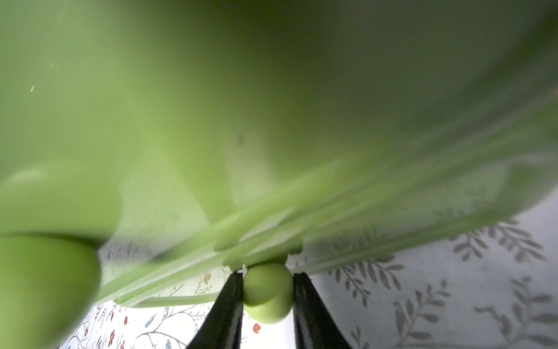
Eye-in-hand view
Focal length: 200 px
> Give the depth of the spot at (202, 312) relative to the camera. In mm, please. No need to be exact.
169 millimeters
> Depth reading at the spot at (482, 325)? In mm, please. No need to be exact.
72 millimeters
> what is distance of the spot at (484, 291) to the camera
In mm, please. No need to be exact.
74 millimeters
